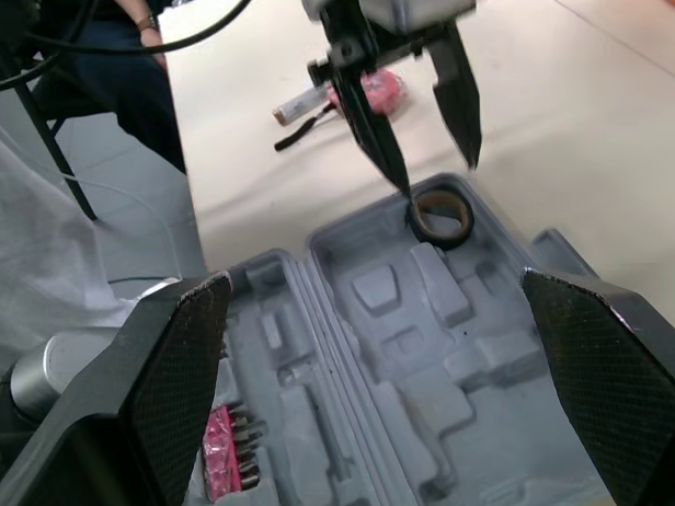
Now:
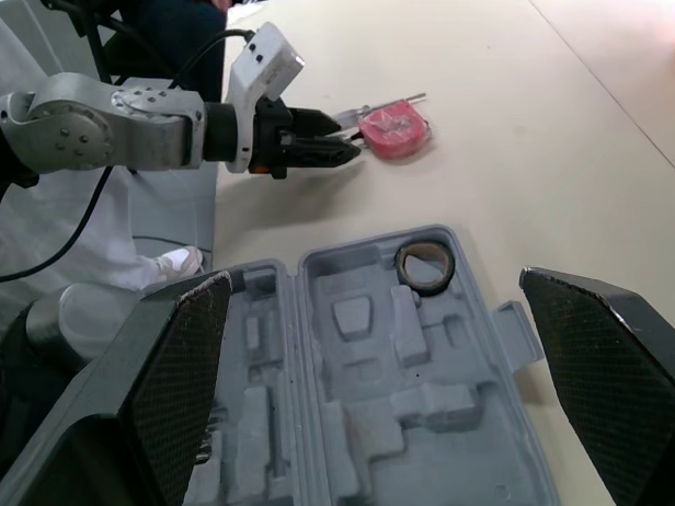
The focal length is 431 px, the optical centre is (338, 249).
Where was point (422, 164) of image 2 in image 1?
[405, 121]
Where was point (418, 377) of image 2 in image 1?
[466, 335]
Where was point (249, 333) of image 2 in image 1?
[268, 333]
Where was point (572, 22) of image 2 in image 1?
out of view
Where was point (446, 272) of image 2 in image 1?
[466, 218]
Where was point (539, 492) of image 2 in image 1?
hidden
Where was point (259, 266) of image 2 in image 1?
[261, 260]
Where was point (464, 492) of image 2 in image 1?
[553, 443]
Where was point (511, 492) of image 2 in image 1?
hidden
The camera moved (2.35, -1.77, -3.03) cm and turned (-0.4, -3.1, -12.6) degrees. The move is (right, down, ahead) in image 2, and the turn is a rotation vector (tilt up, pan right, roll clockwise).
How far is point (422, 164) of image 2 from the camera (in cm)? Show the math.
Same point in image 1: (405, 121)
Lens distortion: small
Corrected for the turn = (405, 121) rotated by (0.4, 3.1, 12.6) degrees = (456, 137)
Parallax in x = 456 - 422 = 34 px
Pixels from centre = 456 - 338 = 118 px
Depth = (focal length · move right - pixels from centre · move ahead) / parallax = (431 · 2.35 - 118 · (-3.03)) / 34 = (1012.85 - (-357.54)) / 34 = 1370.39 / 34 = 40.3 cm
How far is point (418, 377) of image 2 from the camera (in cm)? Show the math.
Same point in image 1: (466, 335)
Lens distortion: small
Corrected for the turn = (466, 335) rotated by (0.4, 3.1, 12.6) degrees = (469, 362)
Parallax in x = 469 - 418 = 51 px
Pixels from centre = 469 - 338 = 131 px
Depth = (focal length · move right - pixels from centre · move ahead) / parallax = (431 · 2.35 - 131 · (-3.03)) / 51 = (1012.85 - (-396.93)) / 51 = 1409.78 / 51 = 27.6 cm
